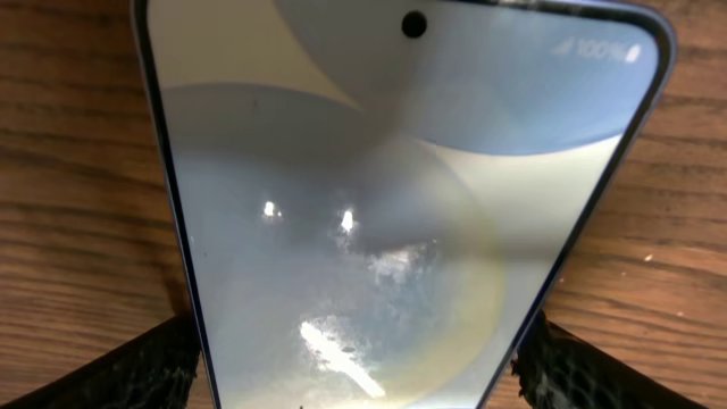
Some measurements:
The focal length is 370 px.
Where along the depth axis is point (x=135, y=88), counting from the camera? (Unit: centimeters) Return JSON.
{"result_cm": 6.2}

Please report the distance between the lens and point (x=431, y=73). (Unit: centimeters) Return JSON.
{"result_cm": 5.6}

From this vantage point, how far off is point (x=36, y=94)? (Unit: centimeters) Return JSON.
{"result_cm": 6.2}

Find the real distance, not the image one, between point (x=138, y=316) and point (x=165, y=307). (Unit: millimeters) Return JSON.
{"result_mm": 9}

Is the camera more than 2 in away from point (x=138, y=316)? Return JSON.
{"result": true}

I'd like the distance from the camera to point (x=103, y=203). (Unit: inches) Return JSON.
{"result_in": 2.9}

